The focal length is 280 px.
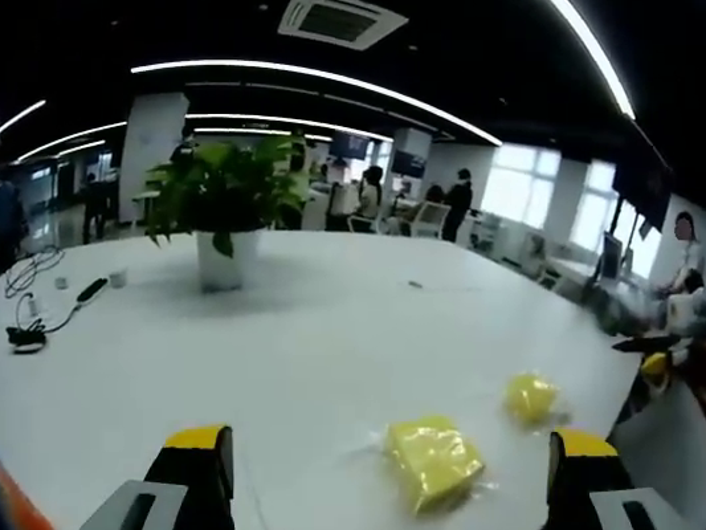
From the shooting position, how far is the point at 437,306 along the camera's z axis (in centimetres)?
63.5

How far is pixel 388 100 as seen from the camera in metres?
4.829

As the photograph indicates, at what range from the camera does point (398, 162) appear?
3799 mm

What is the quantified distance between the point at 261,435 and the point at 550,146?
5.826m

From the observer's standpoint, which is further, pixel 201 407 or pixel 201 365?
pixel 201 365

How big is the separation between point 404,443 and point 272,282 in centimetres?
48.1

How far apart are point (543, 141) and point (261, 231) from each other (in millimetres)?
5579

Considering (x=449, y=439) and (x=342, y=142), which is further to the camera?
(x=342, y=142)

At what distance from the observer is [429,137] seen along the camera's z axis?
606.8cm

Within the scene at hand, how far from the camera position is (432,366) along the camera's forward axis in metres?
0.408

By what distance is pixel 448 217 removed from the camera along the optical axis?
142.09 inches

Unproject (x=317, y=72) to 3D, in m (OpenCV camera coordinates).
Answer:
(-0.605, -2.755, 3.291)

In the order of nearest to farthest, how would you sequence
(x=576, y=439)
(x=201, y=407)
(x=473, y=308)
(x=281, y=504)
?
(x=576, y=439) → (x=281, y=504) → (x=201, y=407) → (x=473, y=308)

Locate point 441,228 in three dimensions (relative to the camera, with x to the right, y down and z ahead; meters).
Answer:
(1.149, -0.495, 3.545)

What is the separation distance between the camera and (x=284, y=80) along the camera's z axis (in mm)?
4071

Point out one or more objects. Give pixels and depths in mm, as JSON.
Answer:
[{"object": "large white table", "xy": [313, 339], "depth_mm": 440}, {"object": "square block", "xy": [433, 460], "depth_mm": 202}, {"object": "potted plant", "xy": [224, 206], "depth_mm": 473}]

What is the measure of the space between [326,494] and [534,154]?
5.911m

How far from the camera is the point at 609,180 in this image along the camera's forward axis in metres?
3.013
